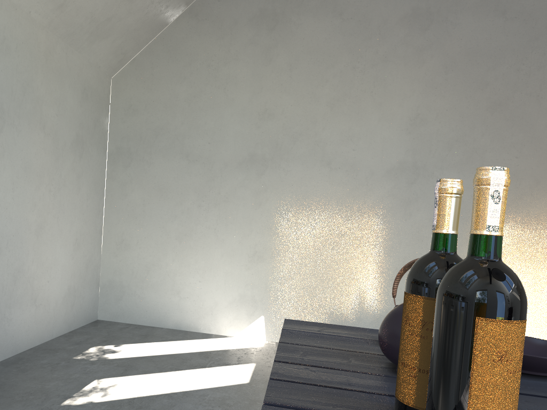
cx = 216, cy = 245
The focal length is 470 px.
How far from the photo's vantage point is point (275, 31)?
13.8 ft

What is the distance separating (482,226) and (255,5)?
4286 millimetres

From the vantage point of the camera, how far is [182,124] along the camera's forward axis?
4.39 metres

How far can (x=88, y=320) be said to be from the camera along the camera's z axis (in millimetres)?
4422

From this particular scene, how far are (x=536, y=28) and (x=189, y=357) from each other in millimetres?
3867

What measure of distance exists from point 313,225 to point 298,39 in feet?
5.44

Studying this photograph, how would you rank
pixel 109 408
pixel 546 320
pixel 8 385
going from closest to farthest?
pixel 109 408 → pixel 8 385 → pixel 546 320

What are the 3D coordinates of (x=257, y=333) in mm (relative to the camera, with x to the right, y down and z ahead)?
(375, 819, 4321)

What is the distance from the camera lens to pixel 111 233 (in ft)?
15.0

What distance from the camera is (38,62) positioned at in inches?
131

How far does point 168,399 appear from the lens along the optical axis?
2.73 m

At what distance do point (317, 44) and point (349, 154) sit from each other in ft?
3.33

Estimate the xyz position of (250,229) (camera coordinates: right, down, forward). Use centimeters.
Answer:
(32, -14, 430)

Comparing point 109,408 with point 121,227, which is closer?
point 109,408

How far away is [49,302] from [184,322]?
1283mm

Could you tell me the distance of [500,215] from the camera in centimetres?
51

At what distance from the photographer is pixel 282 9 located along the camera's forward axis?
418 cm

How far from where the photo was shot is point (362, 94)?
160 inches

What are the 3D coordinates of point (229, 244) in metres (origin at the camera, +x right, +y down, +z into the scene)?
(0.13, 0.00, 4.34)

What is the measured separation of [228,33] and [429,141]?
6.62ft

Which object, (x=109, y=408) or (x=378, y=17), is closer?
(x=109, y=408)

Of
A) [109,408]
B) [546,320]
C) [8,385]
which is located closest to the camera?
[109,408]
